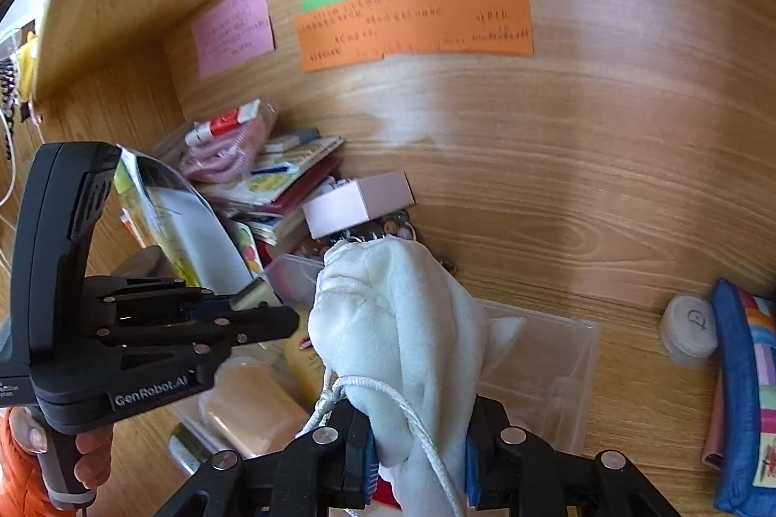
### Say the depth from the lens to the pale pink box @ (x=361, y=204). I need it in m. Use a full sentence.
From where the picture was taken, the pale pink box @ (x=361, y=204) is about 0.247 metres away.

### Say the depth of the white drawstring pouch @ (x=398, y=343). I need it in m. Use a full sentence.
From where the picture was taken, the white drawstring pouch @ (x=398, y=343) is about 0.091 metres away.

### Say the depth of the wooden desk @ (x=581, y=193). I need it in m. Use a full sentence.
From where the picture was taken, the wooden desk @ (x=581, y=193) is about 0.234 metres away.

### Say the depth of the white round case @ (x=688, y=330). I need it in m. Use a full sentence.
From where the picture was taken, the white round case @ (x=688, y=330) is about 0.209 metres away.

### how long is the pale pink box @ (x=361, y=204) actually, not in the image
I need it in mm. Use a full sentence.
The object referred to as the pale pink box @ (x=361, y=204) is roughly 100 millimetres long.

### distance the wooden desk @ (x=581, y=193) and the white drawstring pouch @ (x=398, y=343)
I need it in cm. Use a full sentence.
The white drawstring pouch @ (x=398, y=343) lies at a distance from the wooden desk @ (x=581, y=193) of about 22.0 centimetres.

